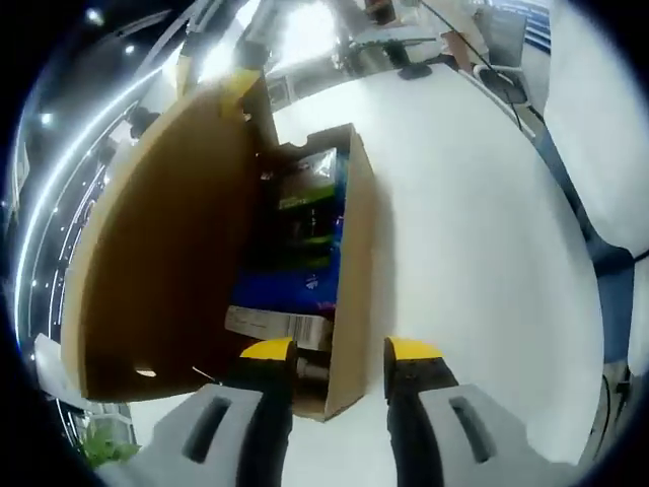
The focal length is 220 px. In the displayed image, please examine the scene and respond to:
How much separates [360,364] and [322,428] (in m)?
0.097

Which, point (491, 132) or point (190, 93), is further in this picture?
point (491, 132)

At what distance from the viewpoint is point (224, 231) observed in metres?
0.205

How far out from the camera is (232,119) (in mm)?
178

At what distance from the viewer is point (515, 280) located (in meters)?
0.162

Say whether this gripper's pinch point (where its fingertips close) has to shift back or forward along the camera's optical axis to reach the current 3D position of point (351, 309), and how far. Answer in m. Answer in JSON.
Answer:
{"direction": "forward", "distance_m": 0.040}

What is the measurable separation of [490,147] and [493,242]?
16.7 cm

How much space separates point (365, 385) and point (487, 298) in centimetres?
15.0

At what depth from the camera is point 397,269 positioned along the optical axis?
0.226 metres

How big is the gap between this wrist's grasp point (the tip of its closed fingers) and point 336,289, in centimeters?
5.1

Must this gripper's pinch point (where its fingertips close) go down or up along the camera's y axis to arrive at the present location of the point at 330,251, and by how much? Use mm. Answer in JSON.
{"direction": "up", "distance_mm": 46}

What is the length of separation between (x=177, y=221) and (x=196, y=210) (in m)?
0.023

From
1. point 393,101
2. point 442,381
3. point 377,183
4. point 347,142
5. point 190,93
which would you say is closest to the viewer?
point 442,381

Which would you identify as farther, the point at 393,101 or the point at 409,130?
the point at 393,101

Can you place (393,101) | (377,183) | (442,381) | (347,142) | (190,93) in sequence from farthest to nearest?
(393,101)
(377,183)
(347,142)
(190,93)
(442,381)

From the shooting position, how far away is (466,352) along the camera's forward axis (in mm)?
157

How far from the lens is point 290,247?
0.688 ft

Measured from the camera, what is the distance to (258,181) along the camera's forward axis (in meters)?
0.267

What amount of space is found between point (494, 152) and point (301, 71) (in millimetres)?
2066

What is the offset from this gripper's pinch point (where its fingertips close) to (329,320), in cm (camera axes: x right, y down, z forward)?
(-0.3, 1.1, 4.7)

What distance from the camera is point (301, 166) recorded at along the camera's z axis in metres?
0.262

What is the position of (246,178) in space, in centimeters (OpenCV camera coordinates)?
(-10.8, -8.3, 23.5)

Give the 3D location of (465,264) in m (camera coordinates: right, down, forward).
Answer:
(0.137, 0.019, 0.195)

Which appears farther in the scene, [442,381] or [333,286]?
[333,286]

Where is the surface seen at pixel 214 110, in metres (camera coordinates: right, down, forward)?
(-0.113, -0.127, 0.146)

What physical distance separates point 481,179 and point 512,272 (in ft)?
0.428

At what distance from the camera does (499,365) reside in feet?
0.443
